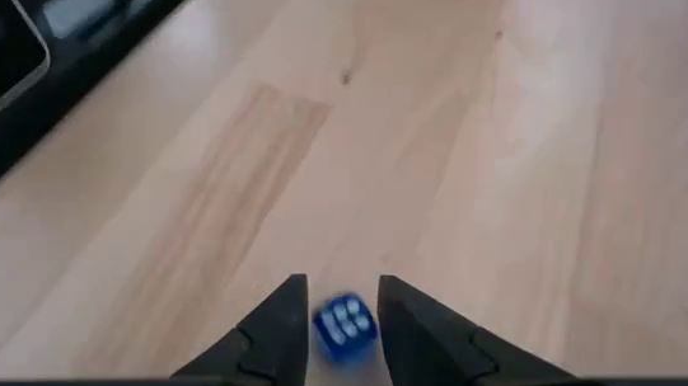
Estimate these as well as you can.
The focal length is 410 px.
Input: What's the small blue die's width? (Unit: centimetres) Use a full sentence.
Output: Edge to edge, the small blue die spans 1.5cm.
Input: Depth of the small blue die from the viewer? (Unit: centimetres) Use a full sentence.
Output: The z-distance from the camera to the small blue die is 10.3cm.
